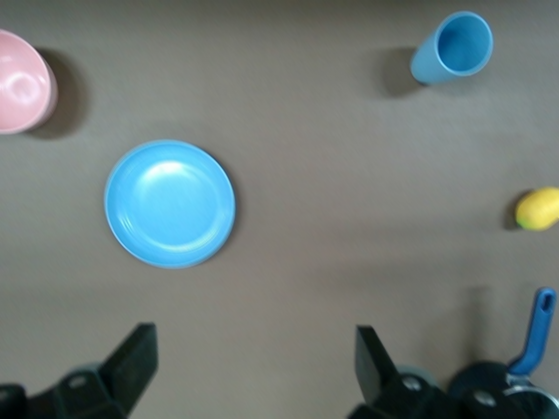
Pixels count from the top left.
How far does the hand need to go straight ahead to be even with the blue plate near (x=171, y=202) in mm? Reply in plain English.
It's 383 mm.

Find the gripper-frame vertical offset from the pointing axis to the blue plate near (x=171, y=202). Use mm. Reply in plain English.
That's 28 mm up, gripper frame.

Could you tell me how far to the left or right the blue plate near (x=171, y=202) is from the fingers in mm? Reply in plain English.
It's 161 mm to the left.

